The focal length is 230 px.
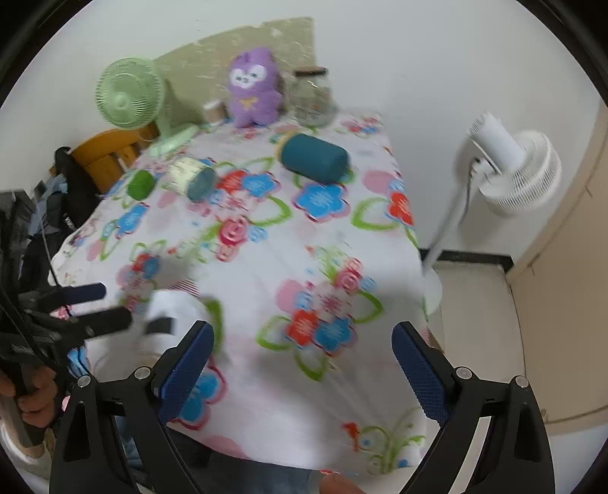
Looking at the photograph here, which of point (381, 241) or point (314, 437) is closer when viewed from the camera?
point (314, 437)

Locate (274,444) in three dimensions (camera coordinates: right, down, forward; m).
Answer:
(-0.025, 0.166, 0.160)

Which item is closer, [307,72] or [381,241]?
[381,241]

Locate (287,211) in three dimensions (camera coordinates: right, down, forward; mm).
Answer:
(-21, -66, 321)

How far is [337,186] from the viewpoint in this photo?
34.3 centimetres

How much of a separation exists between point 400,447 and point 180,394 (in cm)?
19.1

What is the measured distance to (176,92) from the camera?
51.6cm

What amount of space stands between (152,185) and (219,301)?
351 millimetres

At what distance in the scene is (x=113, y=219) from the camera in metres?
0.385

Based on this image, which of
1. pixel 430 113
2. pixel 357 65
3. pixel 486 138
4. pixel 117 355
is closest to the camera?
pixel 117 355

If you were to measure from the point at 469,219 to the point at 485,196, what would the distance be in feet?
1.300

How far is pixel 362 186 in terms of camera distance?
33.9cm

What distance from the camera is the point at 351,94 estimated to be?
51.0 cm

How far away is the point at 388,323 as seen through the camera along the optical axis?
216mm

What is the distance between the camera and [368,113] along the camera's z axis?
1.703 ft

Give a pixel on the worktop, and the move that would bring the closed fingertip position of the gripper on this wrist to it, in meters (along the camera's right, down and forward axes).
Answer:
(266,247), offset (-0.045, -0.051, 0.158)

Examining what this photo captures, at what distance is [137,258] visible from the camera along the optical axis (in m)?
0.306

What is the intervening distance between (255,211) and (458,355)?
993 millimetres
